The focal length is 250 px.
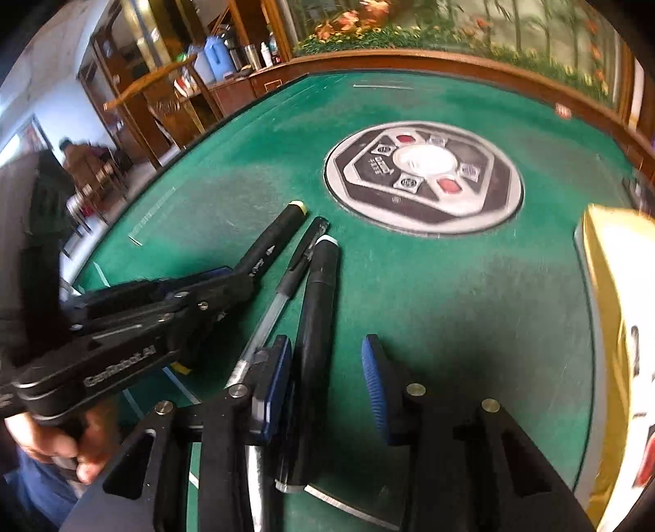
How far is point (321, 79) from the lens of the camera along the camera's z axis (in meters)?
0.499

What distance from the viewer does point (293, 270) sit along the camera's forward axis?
159 mm

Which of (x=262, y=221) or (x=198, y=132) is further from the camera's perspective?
(x=198, y=132)

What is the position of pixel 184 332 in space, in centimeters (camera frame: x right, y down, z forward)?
(-6.7, 3.0, 10.1)

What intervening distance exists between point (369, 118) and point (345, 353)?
301 mm

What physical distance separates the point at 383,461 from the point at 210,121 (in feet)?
6.377

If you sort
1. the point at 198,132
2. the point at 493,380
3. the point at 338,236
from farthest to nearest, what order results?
the point at 198,132, the point at 338,236, the point at 493,380

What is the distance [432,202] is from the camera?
0.181 meters

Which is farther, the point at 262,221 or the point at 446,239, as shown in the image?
the point at 262,221

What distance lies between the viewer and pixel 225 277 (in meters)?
0.142

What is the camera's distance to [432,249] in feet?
0.515

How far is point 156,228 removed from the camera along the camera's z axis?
0.253 metres

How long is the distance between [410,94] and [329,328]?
1.352ft

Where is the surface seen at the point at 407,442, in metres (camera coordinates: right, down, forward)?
(0.025, 0.054, 0.061)

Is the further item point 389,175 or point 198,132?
point 198,132

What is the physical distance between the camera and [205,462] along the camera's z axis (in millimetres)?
42

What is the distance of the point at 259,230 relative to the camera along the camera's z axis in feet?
0.662

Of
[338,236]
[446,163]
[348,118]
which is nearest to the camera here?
[338,236]

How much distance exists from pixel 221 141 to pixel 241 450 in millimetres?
439

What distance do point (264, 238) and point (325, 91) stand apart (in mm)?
412

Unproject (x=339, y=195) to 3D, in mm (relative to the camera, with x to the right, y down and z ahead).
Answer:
(10, -59, 206)

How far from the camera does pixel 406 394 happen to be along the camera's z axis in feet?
0.240

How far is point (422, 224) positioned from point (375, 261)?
0.154ft
